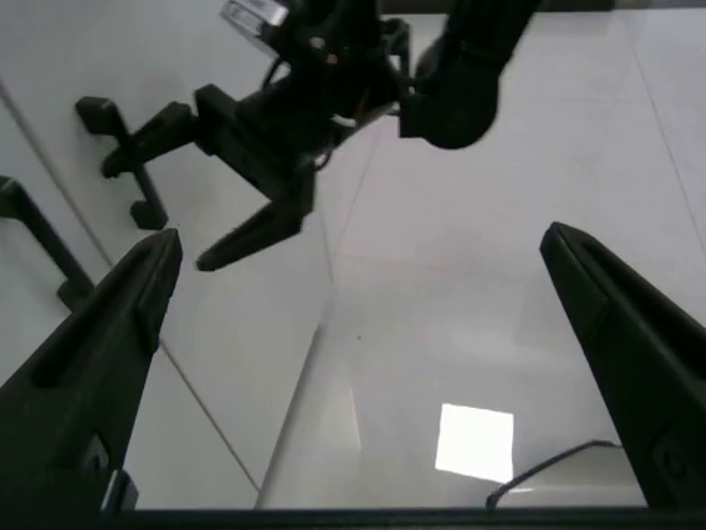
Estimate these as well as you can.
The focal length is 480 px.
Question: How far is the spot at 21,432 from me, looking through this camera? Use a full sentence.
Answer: Along the camera's viewing axis, the spot at 21,432 is 2.8 inches out.

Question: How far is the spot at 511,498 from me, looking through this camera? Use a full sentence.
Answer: Along the camera's viewing axis, the spot at 511,498 is 21.2 inches out.

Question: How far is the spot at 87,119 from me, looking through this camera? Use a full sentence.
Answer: Along the camera's viewing axis, the spot at 87,119 is 11.9 inches out.

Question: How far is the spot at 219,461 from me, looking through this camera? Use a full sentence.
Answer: Along the camera's viewing axis, the spot at 219,461 is 21.0 inches out.

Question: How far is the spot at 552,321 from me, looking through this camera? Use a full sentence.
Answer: Along the camera's viewing axis, the spot at 552,321 is 37.6 inches out.

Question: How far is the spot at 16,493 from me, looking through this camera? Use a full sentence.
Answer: Along the camera's viewing axis, the spot at 16,493 is 2.5 inches out.

